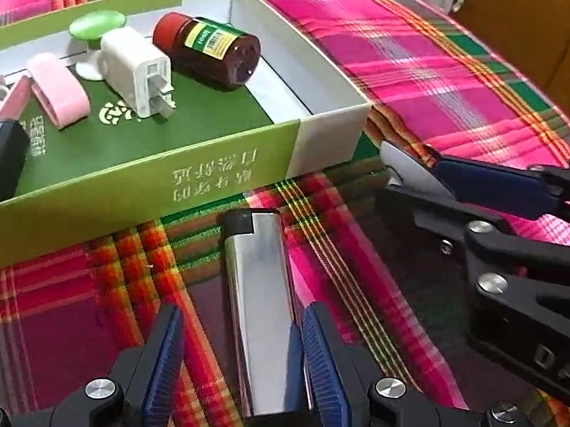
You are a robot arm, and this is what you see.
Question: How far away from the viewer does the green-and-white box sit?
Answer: Looks like 134 mm.

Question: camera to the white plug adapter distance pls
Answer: Its depth is about 164 mm.

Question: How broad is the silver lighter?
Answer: My estimate is 24 mm.

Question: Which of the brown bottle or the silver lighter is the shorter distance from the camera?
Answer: The silver lighter sits closer.

